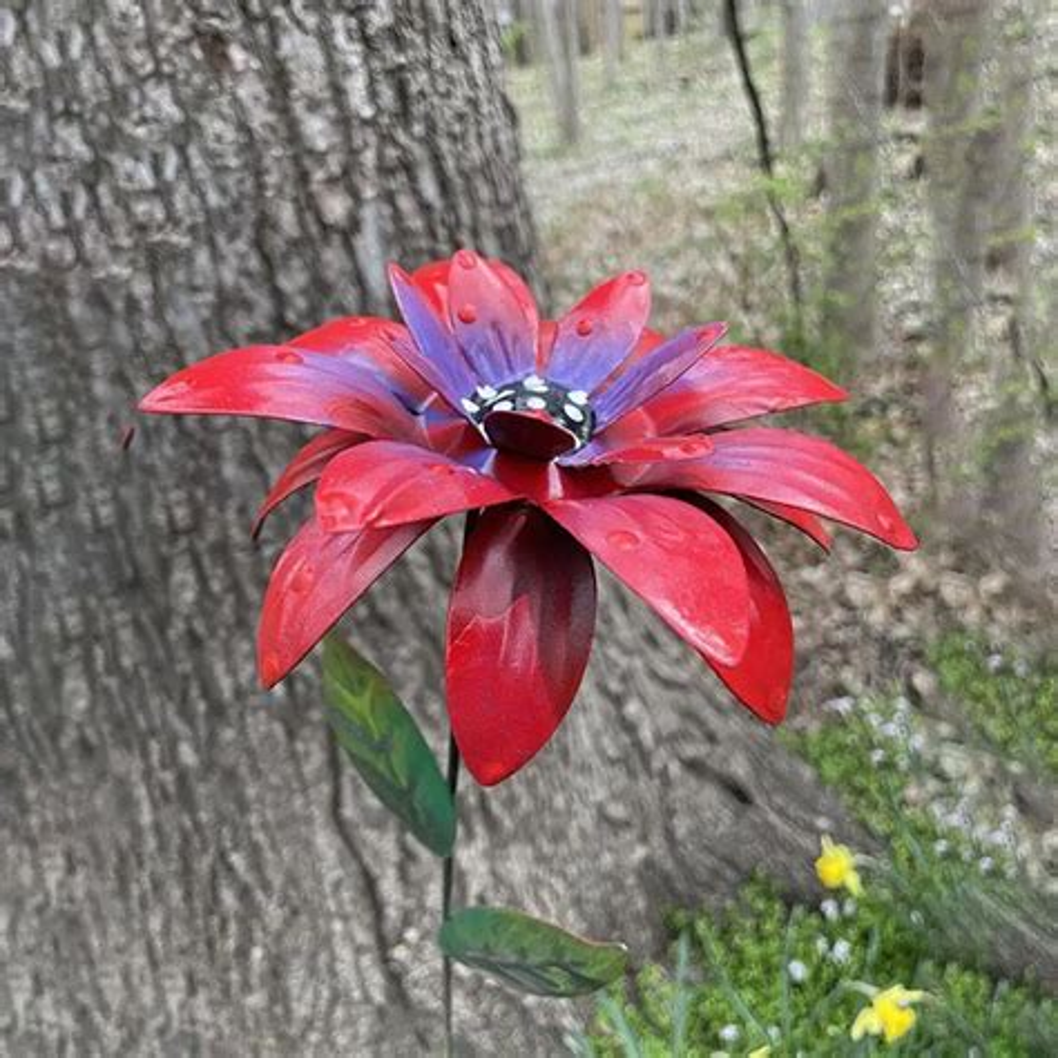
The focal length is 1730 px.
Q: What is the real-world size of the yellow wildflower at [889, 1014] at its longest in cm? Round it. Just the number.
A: 8
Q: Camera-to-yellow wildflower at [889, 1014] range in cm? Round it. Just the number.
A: 157
